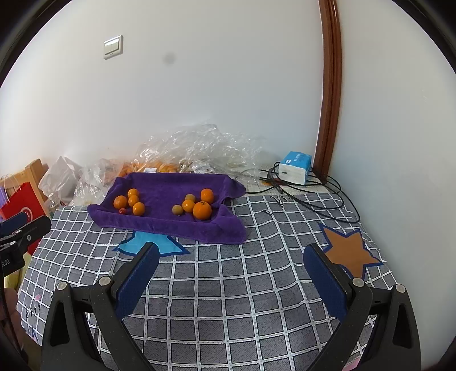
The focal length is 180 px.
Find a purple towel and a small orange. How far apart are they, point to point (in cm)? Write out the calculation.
Purple towel: pixel (162, 191), depth ~ 48.7 cm
Small orange: pixel (201, 210), depth ~ 37.9 cm
Difference across the image ~ 14.5 cm
Depth difference = 48.7 - 37.9 = 10.8 cm
Distance = sqrt(difference across the image**2 + depth difference**2) = sqrt(14.5**2 + 10.8**2) = 18.1 cm
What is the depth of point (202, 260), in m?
0.305
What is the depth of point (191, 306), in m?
0.227
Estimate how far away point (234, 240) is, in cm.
33.9
